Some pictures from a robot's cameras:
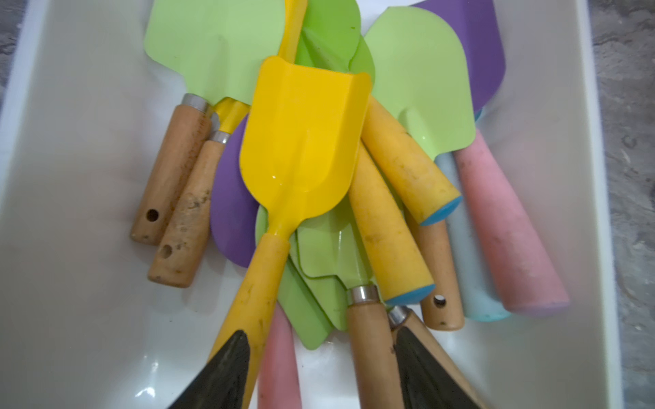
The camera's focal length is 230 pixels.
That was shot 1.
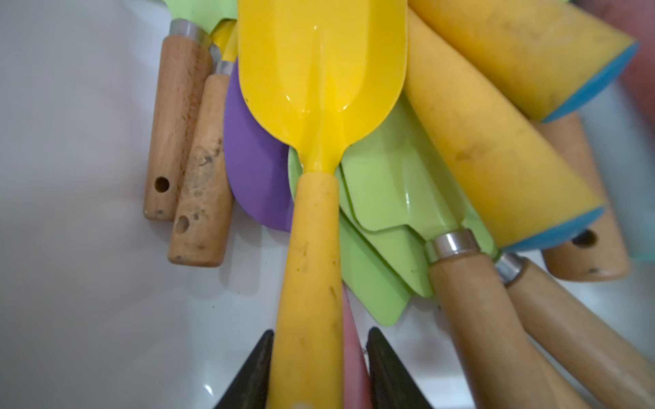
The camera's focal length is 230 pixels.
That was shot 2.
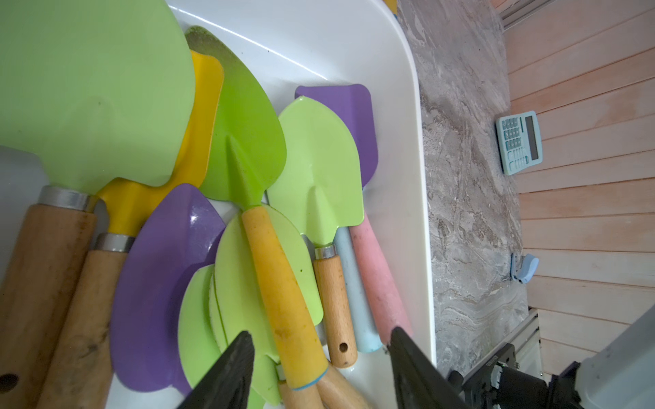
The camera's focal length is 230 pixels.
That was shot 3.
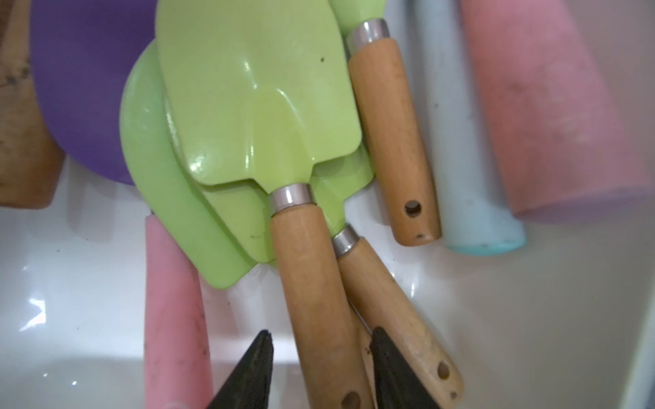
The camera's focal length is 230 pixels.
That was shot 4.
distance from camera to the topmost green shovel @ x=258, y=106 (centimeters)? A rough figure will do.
9 centimeters.

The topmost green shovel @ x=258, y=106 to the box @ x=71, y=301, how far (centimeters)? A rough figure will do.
13 centimeters.

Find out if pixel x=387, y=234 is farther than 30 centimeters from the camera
No.

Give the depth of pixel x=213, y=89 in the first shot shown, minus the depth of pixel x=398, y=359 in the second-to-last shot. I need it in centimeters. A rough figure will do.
6 centimeters.

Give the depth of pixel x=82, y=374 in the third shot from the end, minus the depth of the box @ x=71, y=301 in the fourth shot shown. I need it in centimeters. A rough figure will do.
-4 centimeters.

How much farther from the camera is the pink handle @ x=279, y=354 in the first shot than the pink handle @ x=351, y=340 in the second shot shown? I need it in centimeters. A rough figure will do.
4 centimeters.

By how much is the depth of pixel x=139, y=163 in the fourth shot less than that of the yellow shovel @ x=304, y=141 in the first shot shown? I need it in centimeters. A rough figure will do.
4 centimeters.

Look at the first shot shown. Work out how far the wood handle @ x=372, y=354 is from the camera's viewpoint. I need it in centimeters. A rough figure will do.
12 centimeters.

